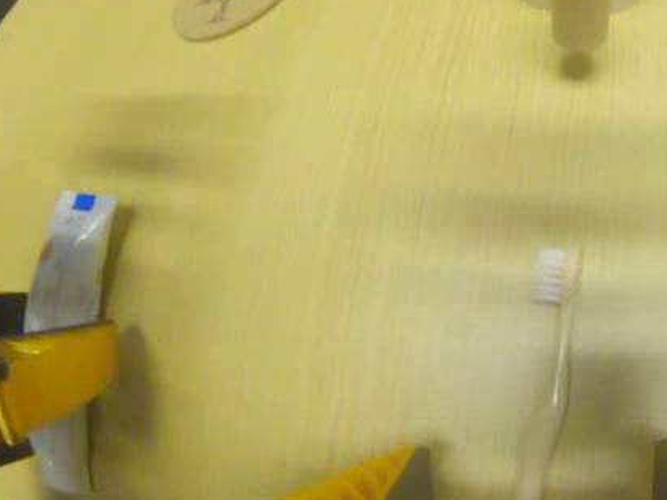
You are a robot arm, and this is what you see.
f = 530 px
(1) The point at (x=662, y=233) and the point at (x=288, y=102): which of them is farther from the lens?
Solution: the point at (x=288, y=102)
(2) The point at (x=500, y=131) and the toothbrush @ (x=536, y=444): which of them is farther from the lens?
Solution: the point at (x=500, y=131)
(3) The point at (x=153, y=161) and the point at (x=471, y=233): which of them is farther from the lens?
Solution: the point at (x=153, y=161)
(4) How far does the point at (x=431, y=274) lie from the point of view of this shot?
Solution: approx. 19 cm
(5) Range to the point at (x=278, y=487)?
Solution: approx. 19 cm
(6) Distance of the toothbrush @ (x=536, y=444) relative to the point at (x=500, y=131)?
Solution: approx. 13 cm
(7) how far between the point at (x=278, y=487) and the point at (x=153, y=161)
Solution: approx. 18 cm
